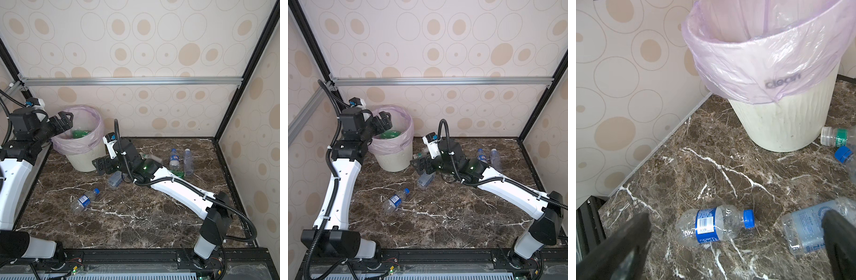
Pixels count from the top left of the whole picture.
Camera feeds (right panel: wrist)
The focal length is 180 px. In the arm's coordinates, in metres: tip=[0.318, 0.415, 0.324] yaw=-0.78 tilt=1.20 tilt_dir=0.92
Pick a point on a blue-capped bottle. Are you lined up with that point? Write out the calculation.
Blue-capped bottle: pixel (813, 220)
Going straight down, the gripper lands at: (787, 262)
Gap right in the picture ≈ 0.055 m
Gap up in the picture ≈ 0.047 m
Picture right, in the arm's axes = (cos(yaw), sin(yaw)) = (cos(-0.78), sin(-0.78)) = (0.711, -0.703)
Picture up, in the arm's axes = (-sin(yaw), cos(yaw)) = (0.703, 0.711)
Move = gap right × picture right + gap up × picture up = 0.055 × (0.711, -0.703) + 0.047 × (0.703, 0.711) = (0.072, -0.005) m
Target = tip + move = (0.318, 0.415) + (0.072, -0.005) = (0.390, 0.410) m
Distance to move = √(0.072² + (-0.005)²) = 0.072 m
Lined up (within 0.02 m)? 0.072 ≥ 0.02, so no
